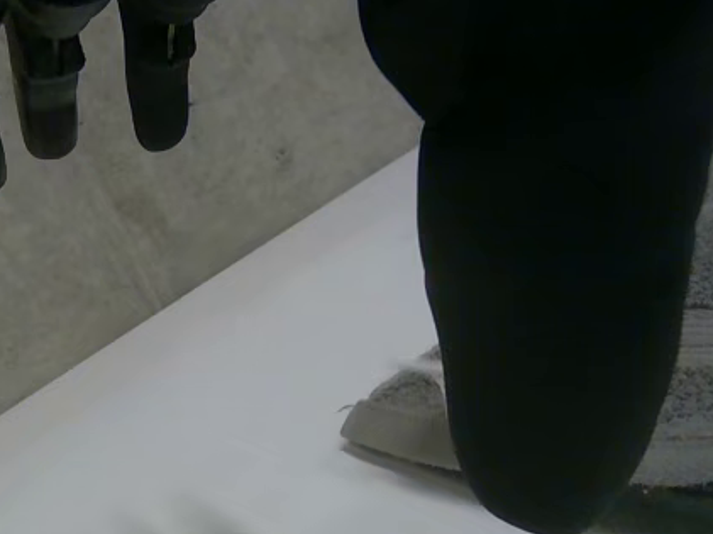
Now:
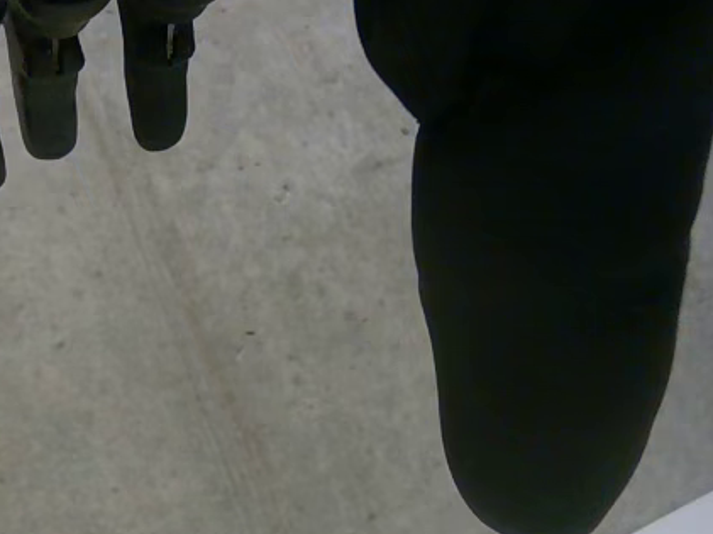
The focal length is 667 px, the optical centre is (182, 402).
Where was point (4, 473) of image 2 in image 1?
out of view
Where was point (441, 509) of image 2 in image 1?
[267, 93]
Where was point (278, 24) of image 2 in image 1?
out of view
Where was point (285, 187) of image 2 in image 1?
out of view
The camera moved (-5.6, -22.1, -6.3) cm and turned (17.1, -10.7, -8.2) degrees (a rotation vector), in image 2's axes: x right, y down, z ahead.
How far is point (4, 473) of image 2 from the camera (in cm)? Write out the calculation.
In image 1: out of view, so can't triangulate
Estimated depth ≈ 71.6 cm
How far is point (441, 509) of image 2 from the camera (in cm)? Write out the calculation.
In image 1: (267, 93)
Lens distortion: small
With the camera's turn undone = (267, 93) rotated by (-17.1, 10.7, 8.2) degrees = (414, 326)
Shift in y = 326 - 509 = -183 px
Pixels from centre = 326 - 402 = -76 px
Depth = (focal length × move down - pixels from centre × move ahead) / shift = (667 × (-22.1) - (-76) × (-6.3)) / (-183) = (-14740.7 - 478.8) / (-183) = -15219.5 / (-183) = 83.2 cm
